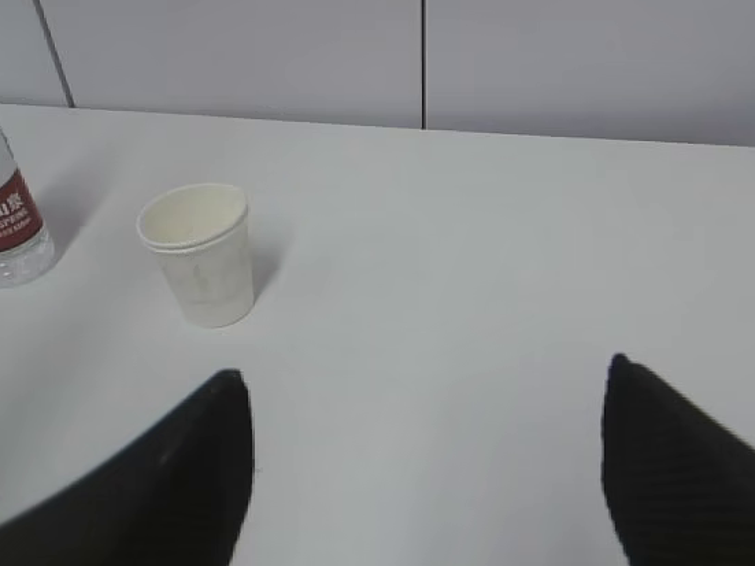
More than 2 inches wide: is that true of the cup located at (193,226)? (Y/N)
Y.
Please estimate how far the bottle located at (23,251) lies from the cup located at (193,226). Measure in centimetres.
About 14.7 centimetres.
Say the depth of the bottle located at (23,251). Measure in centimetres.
About 53.3 centimetres.
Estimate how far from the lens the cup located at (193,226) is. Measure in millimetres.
About 503 millimetres.
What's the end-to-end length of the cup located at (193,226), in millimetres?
About 104 millimetres.
